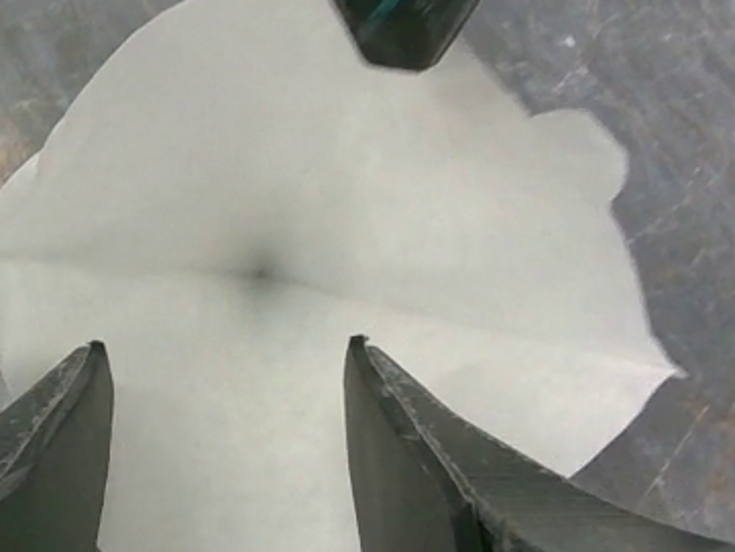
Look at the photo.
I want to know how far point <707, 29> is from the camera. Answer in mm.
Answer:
~393 mm
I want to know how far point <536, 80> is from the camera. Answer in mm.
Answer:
~370 mm
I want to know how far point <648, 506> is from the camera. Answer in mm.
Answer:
~358 mm
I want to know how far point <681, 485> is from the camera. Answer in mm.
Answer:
~362 mm
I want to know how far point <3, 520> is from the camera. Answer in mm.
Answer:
~78 mm
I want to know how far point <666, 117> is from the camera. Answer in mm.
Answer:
~382 mm
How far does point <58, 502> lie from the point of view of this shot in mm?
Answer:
~99 mm
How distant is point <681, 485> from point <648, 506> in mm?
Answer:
~16 mm
